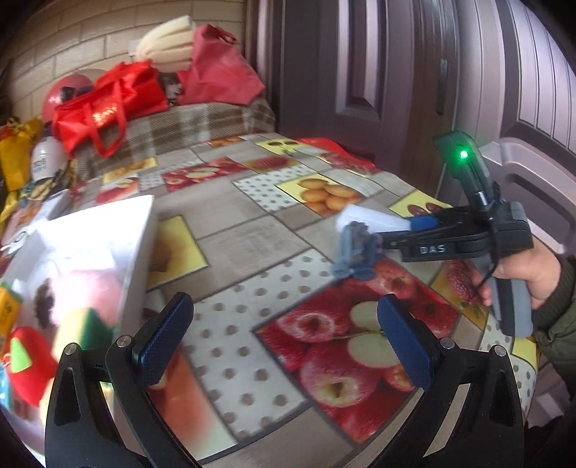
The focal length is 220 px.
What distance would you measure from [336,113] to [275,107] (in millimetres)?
240

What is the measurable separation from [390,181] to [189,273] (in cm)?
37.9

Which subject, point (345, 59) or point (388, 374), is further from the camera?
point (345, 59)

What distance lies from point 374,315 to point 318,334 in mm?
52

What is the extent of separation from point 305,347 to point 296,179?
0.298 meters

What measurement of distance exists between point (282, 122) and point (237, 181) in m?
0.546

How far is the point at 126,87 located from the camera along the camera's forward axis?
419 mm

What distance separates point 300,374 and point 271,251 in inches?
5.16

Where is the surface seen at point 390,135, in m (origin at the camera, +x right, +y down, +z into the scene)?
(0.339, -0.325, 0.608)

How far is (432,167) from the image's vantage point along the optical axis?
0.431 metres

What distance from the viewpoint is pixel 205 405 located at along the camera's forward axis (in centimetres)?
10.5

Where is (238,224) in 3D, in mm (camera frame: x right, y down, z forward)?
(-59, -14, 272)

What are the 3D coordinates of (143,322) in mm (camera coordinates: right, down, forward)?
(-120, 74, 150)

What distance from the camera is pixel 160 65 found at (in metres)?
0.523

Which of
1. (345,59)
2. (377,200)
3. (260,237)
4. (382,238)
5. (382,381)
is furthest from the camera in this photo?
(345,59)

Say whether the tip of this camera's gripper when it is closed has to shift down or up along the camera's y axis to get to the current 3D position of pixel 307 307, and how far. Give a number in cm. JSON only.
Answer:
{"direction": "down", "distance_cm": 2.4}

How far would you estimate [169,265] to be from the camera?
20.8cm

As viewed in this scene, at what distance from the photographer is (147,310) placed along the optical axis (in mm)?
159

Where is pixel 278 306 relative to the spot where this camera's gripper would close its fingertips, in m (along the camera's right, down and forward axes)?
(-0.005, 0.024, 0.045)

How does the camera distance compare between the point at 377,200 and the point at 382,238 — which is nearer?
the point at 382,238

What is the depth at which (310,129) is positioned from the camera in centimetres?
86.8

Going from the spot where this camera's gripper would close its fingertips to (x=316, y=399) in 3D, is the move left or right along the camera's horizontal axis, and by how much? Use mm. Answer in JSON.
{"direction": "right", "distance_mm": 21}

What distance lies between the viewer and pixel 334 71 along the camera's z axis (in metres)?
0.674

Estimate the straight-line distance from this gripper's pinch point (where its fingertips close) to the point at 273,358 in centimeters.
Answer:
5.2

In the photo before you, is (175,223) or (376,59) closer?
(175,223)

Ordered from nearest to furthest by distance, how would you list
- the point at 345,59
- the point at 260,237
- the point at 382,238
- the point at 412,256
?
the point at 412,256 < the point at 382,238 < the point at 260,237 < the point at 345,59

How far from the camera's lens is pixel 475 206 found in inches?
4.86
